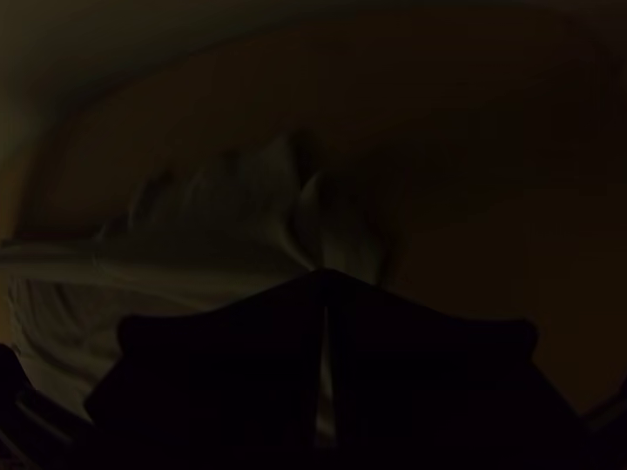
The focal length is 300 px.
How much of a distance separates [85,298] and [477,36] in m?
0.437

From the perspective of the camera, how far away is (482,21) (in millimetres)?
202

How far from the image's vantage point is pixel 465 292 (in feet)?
0.588

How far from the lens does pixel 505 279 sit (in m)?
0.173

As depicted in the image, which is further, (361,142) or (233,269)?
(361,142)

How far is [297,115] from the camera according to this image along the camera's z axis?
0.229 metres

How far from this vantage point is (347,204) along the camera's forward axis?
18.1 cm

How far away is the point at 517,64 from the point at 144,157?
374 millimetres

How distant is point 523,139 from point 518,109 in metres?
0.029

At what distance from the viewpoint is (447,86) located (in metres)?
0.203

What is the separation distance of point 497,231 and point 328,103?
0.535 feet

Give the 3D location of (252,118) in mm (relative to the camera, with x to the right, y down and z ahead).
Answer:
(-54, -98, 239)

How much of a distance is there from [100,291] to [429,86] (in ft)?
1.069

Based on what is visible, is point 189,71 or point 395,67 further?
point 189,71

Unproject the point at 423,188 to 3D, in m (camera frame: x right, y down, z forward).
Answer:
(0.077, -0.031, 0.197)

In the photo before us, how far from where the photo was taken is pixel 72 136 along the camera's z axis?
32.0cm

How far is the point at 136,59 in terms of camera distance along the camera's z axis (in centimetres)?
29.1

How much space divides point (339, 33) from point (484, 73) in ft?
0.460

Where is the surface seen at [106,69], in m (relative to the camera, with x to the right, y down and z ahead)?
(-0.292, -0.216, 0.292)

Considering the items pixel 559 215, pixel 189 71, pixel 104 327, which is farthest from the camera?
pixel 189 71

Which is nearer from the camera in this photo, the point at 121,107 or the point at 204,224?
the point at 204,224

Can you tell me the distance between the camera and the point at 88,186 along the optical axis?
0.937ft

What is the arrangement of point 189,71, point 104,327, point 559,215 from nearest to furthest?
1. point 559,215
2. point 104,327
3. point 189,71
